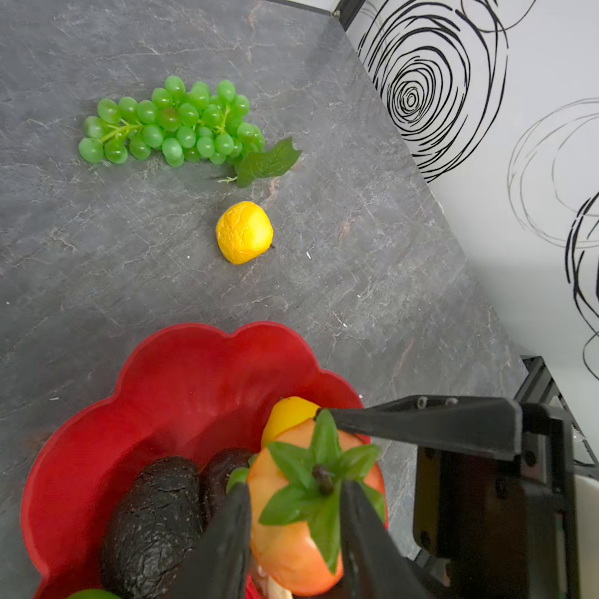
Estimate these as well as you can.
The lemon at (x=245, y=231) measures 5 cm across.
Between the lemon at (x=245, y=231) and the dark avocado at (x=155, y=529), the one more in the foreground is the dark avocado.
